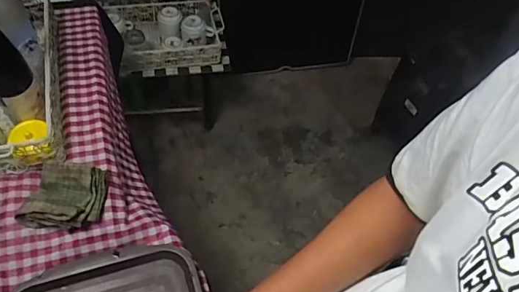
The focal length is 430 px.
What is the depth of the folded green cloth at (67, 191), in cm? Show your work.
Edges: (19, 208), (104, 207)
Actual span ≈ 14.5 cm
Span in pixels = sqrt((104 - 19)^2 + (208 - 207)^2) = 85 px
Depth = focal length * actual span / span in pixels = 430 * 14.5 / 85 = 73.4 cm
